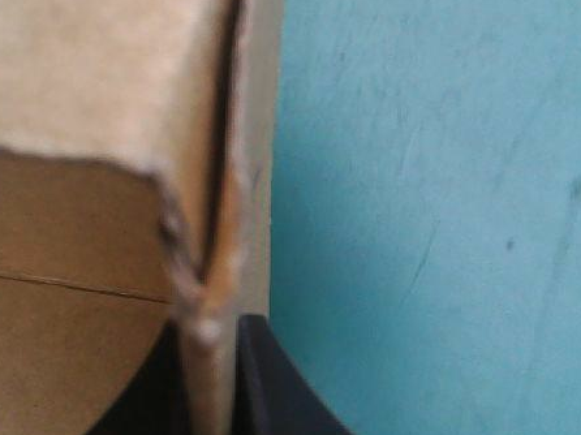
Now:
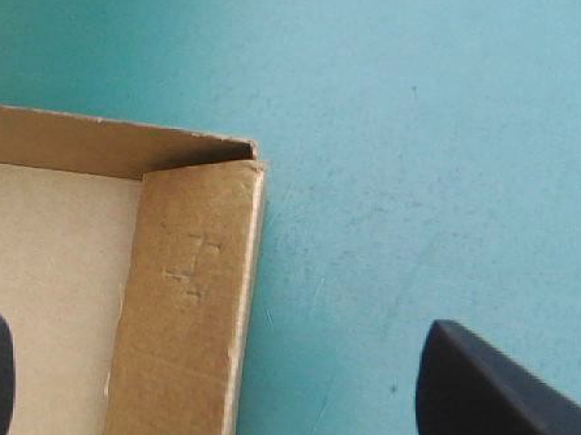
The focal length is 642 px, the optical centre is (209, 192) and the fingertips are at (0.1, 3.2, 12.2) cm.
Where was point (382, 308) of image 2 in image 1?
[495, 153]
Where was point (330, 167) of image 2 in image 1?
out of view
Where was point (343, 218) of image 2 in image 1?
[445, 50]
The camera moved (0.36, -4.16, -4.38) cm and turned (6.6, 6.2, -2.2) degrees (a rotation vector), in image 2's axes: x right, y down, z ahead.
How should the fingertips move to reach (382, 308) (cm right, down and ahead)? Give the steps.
Match in image 1: (495, 153)
Lens distortion: small
Corrected for the turn = (495, 153) rotated by (-6.6, -6.2, 2.2) degrees = (415, 236)
Parallax in y = 236 - 308 = -72 px
Pixels from centre = 236 - 192 = 44 px
Depth = (focal length × move down - pixels from centre × move ahead) / parallax = (642 × (-4.16) - 44 × (-4.38)) / (-72) = (-2670.72 - (-192.72)) / (-72) = -2478 / (-72) = 34.4 cm
Right of the camera = (x - centre x) × depth / focal length = (382 - 209) × 34.4 / 642 = 9.3 cm
Down from the camera = (y - centre y) × depth / focal length = (308 - 192) × 34.4 / 642 = 6.2 cm
Offset = (right, down, depth) - fingertips = (9.3, 6.2, 34.4) - (0.1, 3.2, 12.2) = (9.2, 3.0, 22.2) cm
Would the fingertips close on that exact spot? no
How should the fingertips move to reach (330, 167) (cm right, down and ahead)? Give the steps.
Match in image 1: out of view, so can't triangulate
Depth ≈ 37.0 cm
Right of the camera = (x - centre x) × depth / focal length = (330 - 209) × 37.0 / 642 = 7.0 cm
Down from the camera = (y - centre y) × depth / focal length = (167 - 192) × 37.0 / 642 = -1.4 cm
Offset = (right, down, depth) - fingertips = (7.0, -1.4, 37.0) - (0.1, 3.2, 12.2) = (6.9, -4.6, 24.8) cm
Would the fingertips close on that exact spot? no
